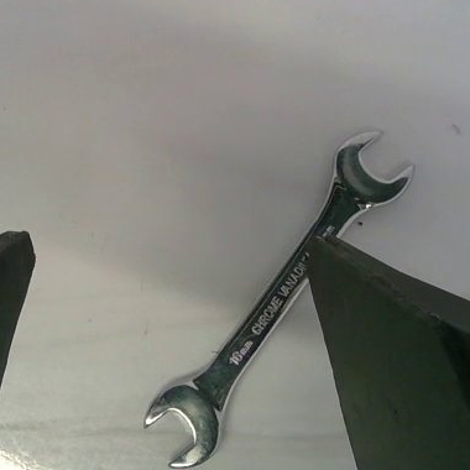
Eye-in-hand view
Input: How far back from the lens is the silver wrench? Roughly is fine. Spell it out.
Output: Twenty-one centimetres.
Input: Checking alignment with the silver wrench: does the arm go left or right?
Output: Right.
